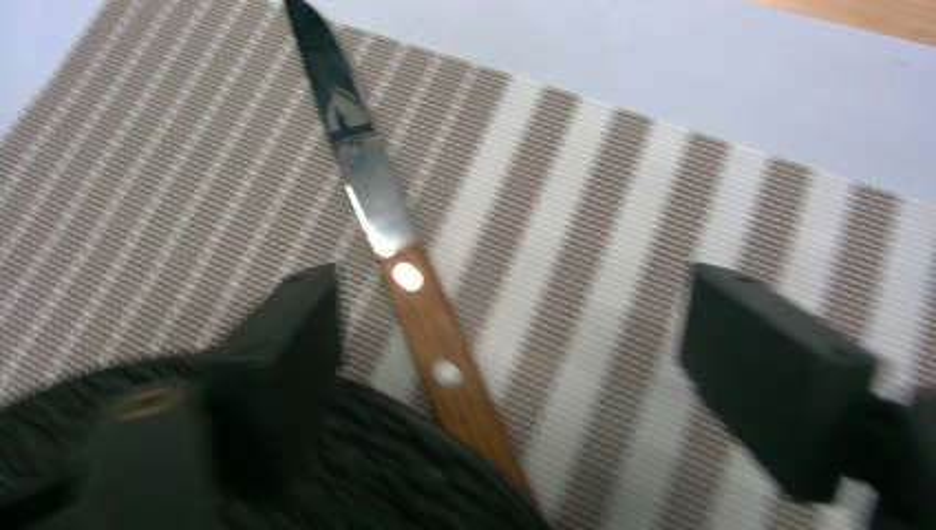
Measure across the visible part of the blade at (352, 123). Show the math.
Real size ≈ 1.4 cm
Opposite edges: (328, 132), (370, 117)
Apparent size = √((370 - 328)² + (132 - 117)²) = 45 px
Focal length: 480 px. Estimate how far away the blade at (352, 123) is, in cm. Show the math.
Distance from the camera = focal length · real size / apparent size = 480 · 1.4 / 45 = 14.9 cm
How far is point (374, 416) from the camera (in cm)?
10.4
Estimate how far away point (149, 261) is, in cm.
14.5
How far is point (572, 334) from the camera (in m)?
0.128
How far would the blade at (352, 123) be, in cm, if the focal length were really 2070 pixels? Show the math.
Distance from the camera = focal length · real size / apparent size = 2070 · 1.4 / 45 = 64.4 cm
